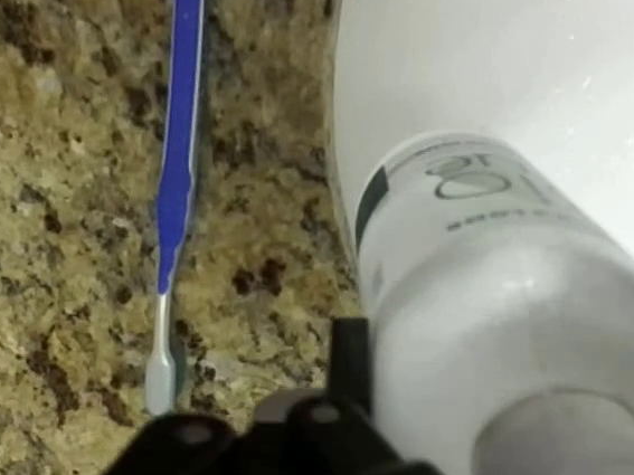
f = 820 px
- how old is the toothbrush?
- can't tell from the photo
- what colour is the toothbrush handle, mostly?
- blue
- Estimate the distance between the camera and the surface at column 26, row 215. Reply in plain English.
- Approximately 12.2 in.
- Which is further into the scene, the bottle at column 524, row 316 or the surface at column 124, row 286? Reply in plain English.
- I think the surface at column 124, row 286.
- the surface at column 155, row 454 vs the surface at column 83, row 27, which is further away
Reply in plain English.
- The surface at column 83, row 27, it's more distant.
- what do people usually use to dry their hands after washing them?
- a towel
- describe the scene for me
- A toothbrush lies on a speckled brown and tan stone counter, beside what looks like a white sink basin. A pale bottle with dark print is on the right, close to the camera. Black gripper parts show along the bottom edge.
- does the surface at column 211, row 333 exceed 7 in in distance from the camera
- yes
